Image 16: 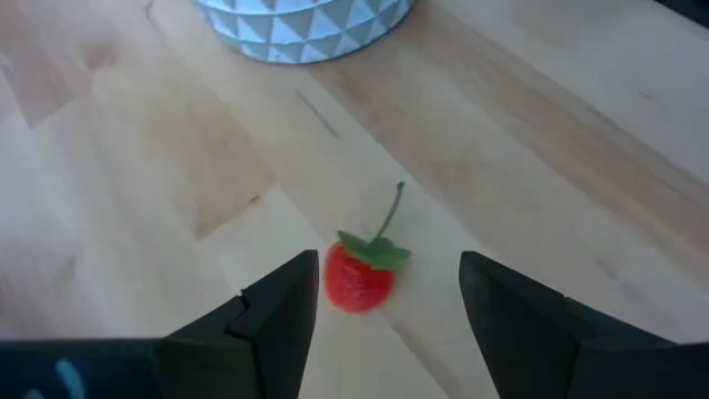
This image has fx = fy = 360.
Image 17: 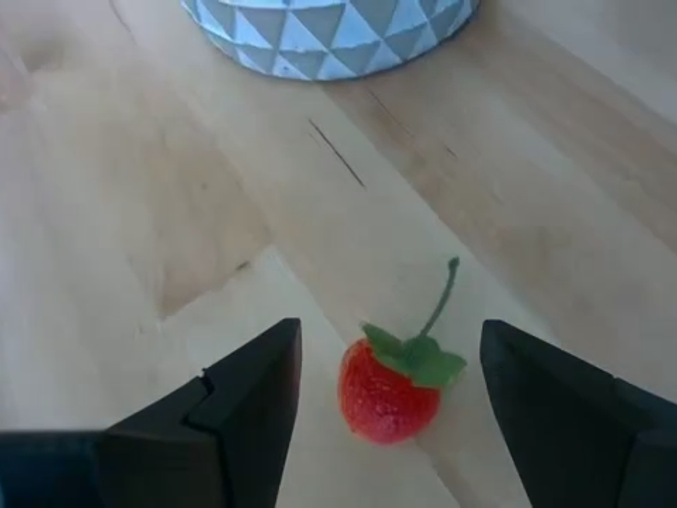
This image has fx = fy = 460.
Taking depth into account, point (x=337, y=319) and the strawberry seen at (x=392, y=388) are 3.2 centimeters apart.
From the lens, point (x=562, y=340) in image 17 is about 12.3 centimeters away.
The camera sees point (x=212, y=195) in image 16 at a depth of 16.5 centimeters.
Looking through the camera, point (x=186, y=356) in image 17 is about 13.9 centimeters away.
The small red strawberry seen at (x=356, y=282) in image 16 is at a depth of 13.0 centimeters.
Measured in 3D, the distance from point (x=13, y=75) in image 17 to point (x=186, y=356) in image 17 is 15.6 centimeters.
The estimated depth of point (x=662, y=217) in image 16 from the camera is 13.4 centimeters.
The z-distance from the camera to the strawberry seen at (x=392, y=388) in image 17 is 11.0 centimeters.
